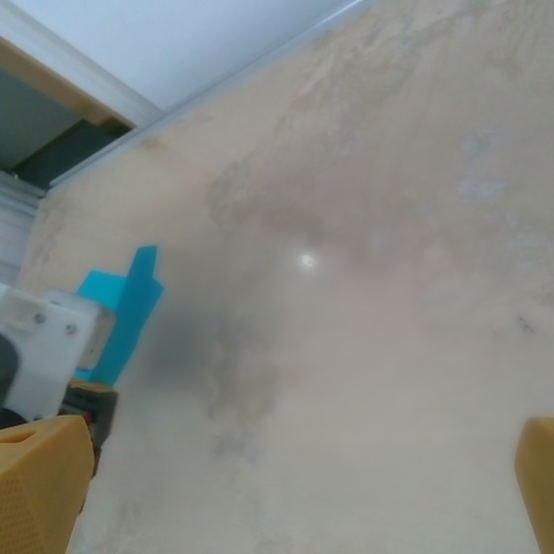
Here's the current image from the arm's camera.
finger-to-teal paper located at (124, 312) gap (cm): 33.5
